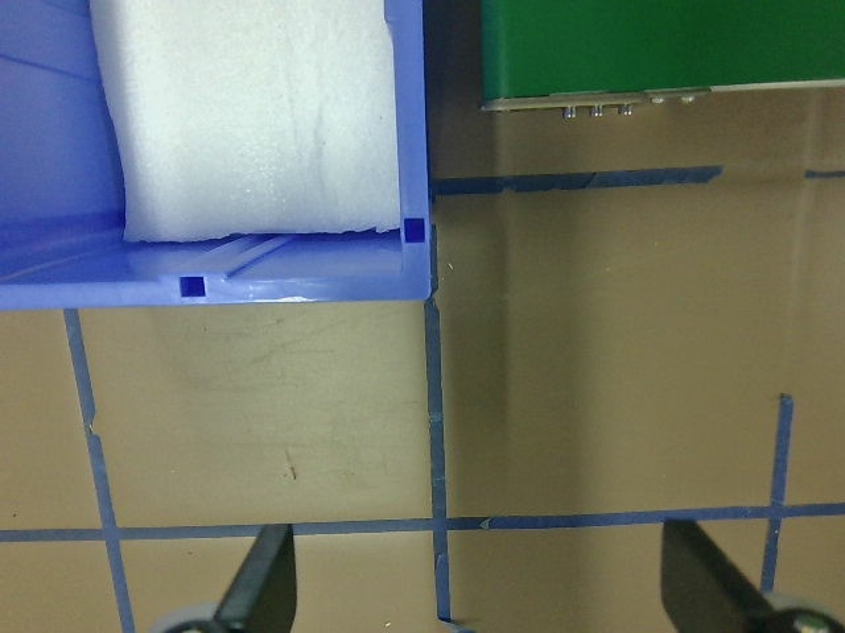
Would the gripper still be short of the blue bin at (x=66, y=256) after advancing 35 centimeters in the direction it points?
no
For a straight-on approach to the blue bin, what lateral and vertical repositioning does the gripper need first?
19.8 centimeters to the left, 7.2 centimeters up
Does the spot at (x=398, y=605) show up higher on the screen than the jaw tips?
no
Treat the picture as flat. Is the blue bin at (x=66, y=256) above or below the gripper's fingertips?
above
